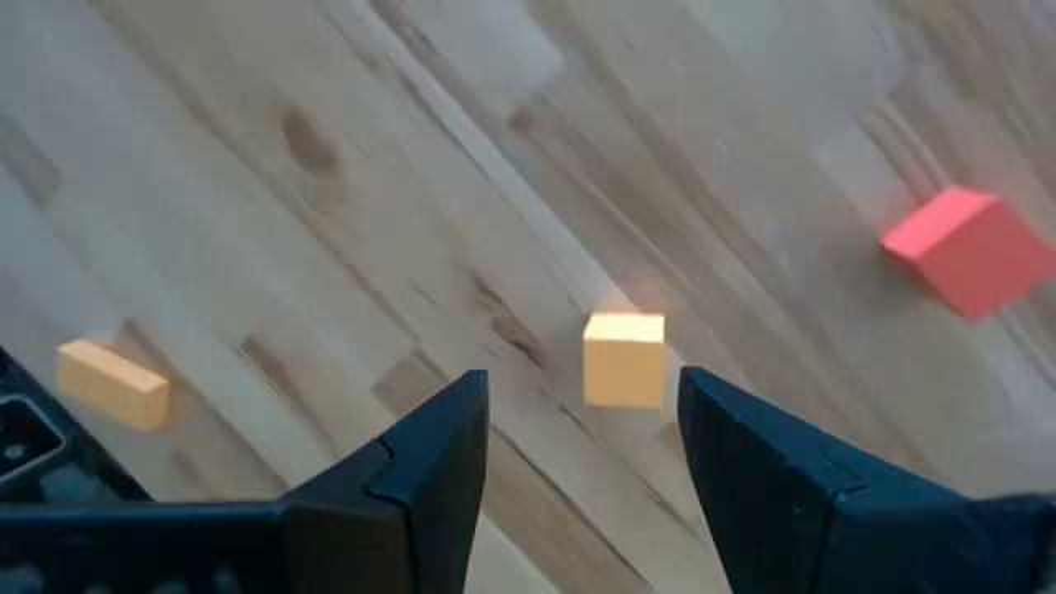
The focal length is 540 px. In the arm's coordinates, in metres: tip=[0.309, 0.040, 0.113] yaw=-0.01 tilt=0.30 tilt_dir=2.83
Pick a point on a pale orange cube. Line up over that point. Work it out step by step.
Pale orange cube: at (621, 335)
Spot straight below the gripper: (648, 266)
Error right in the image ≈ -0.007 m
Error up in the image ≈ -0.023 m
Image right, in the arm's axes = (cos(yaw), sin(yaw)) = (cos(-0.01), sin(-0.01)) = (1.000, -0.010)
Image up, in the arm's axes = (-sin(yaw), cos(yaw)) = (0.010, 1.000)
Move = error right * image right + error up * image up = -0.007 * (1.000, -0.010) + (-0.023) * (0.010, 1.000) = (-0.007, -0.023) m
Goal = tip + move = (0.309, 0.040) + (-0.007, -0.023) = (0.302, 0.017) m
Distance to move = sqrt((-0.007)^2 + (-0.023)^2) = 0.024 m
Already lined up (within 0.02 m)? 0.024 >= 0.02, so no
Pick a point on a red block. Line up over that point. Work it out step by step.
Red block: at (966, 240)
Spot straight below the gripper: (648, 266)
Error right in the image ≈ 0.099 m
Error up in the image ≈ 0.020 m
Image right, in the arm's axes = (cos(yaw), sin(yaw)) = (cos(-0.01), sin(-0.01)) = (1.000, -0.010)
Image up, in the arm's axes = (-sin(yaw), cos(yaw)) = (0.010, 1.000)
Move = error right * image right + error up * image up = 0.099 * (1.000, -0.010) + 0.020 * (0.010, 1.000) = (0.099, 0.019) m
Goal = tip + move = (0.309, 0.040) + (0.099, 0.019) = (0.408, 0.059) m
Distance to move = sqrt(0.099^2 + 0.019^2) = 0.101 m
Already lined up (within 0.02 m)? 0.101 >= 0.02, so no
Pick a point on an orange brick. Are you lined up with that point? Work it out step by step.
Orange brick: at (101, 378)
Spot straight below the gripper: (648, 266)
Error right in the image ≈ -0.296 m
Error up in the image ≈ -0.077 m
Image right, in the arm's axes = (cos(yaw), sin(yaw)) = (cos(-0.01), sin(-0.01)) = (1.000, -0.010)
Image up, in the arm's axes = (-sin(yaw), cos(yaw)) = (0.010, 1.000)
Move = error right * image right + error up * image up = -0.296 * (1.000, -0.010) + (-0.077) * (0.010, 1.000) = (-0.297, -0.074) m
Goal = tip + move = (0.309, 0.040) + (-0.297, -0.074) = (0.012, -0.034) m
Distance to move = sqrt((-0.297)^2 + (-0.074)^2) = 0.306 m
Lined up (within 0.02 m)? 0.306 >= 0.02, so no
